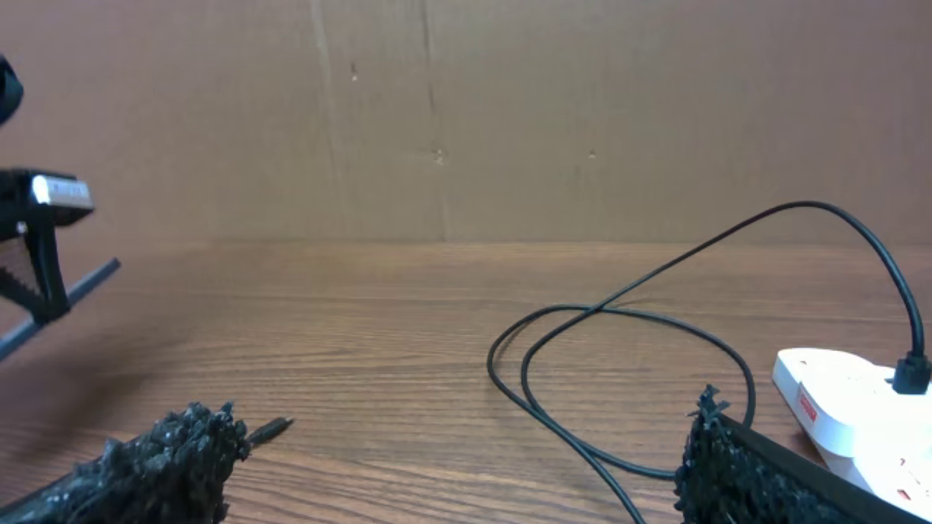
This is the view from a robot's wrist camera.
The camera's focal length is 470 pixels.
Q1. How far should the end effector advance along its axis to be level with the power strip at [865, 422]?
A1. 0.125 metres

Q2. How much lateral travel brings the tool tip in line with the power strip at [865, 422]?
A2. 0.219 metres to the right

